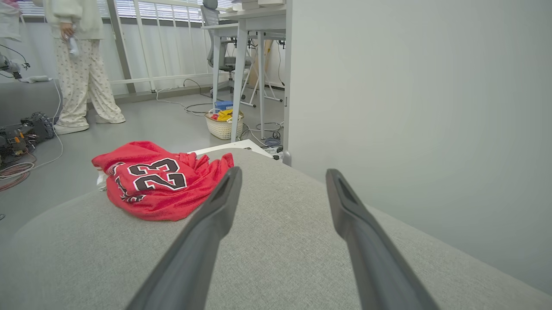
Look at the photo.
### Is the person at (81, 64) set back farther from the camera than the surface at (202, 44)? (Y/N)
N

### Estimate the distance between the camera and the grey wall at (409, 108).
Depth: 46.7 cm.

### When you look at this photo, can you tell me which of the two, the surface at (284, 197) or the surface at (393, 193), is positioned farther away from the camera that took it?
The surface at (393, 193).

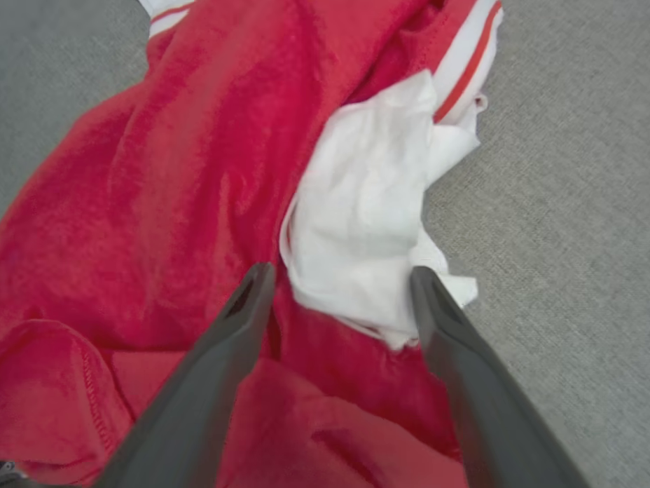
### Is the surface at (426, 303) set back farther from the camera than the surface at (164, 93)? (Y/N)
N

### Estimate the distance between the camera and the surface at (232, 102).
Depth: 11.5 cm.

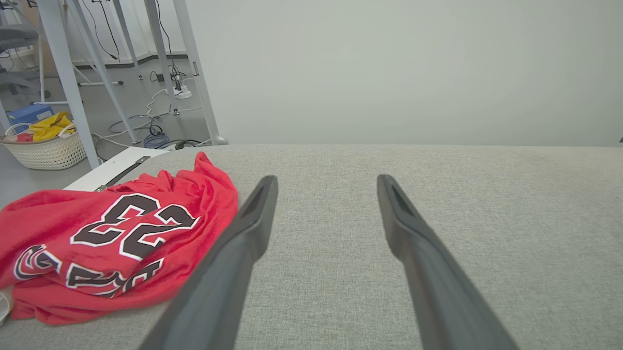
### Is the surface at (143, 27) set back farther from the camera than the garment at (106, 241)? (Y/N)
Y

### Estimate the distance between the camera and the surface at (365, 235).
Depth: 28.0 cm.

